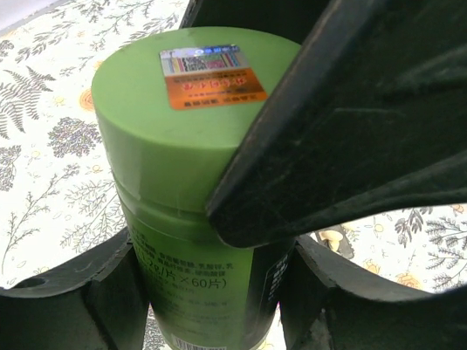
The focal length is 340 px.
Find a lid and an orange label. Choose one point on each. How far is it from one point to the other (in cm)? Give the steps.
Lid: at (169, 153), depth ≈ 5.5 cm
Orange label: at (204, 77), depth ≈ 6.8 cm
Gap in the image plane ≈ 1.7 cm
Depth gap = 6.8 - 5.5 = 1.3 cm
Straight-line distance = √(gap in the image plane² + depth gap²) = √(1.7² + 1.3²) = 2.1 cm
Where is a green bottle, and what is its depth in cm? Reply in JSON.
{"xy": [179, 96], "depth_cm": 6.3}
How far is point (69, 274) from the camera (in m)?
0.080
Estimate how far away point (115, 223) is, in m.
0.348
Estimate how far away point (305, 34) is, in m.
0.097
